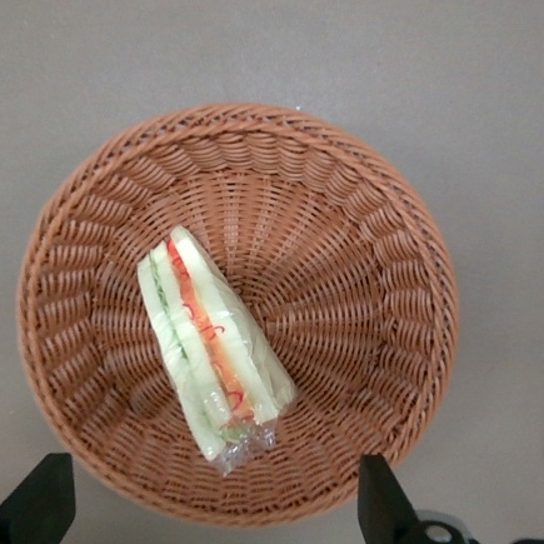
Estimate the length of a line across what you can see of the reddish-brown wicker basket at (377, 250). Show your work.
Actual span ≈ 28.7 cm
Edge pixels: (65, 444), (406, 184)
Span in pixels = sqrt((406 - 65)^2 + (444 - 184)^2) = 429 px
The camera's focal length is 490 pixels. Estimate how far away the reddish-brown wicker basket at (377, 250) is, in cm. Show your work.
Distance from the camera = focal length * actual span / span in pixels = 490 * 28.7 / 429 = 32.8 cm
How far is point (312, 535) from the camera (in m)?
0.421
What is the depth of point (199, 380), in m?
0.270
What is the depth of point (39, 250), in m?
0.305
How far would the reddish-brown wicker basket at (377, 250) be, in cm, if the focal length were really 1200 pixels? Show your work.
Distance from the camera = focal length * actual span / span in pixels = 1200 * 28.7 / 429 = 80.3 cm
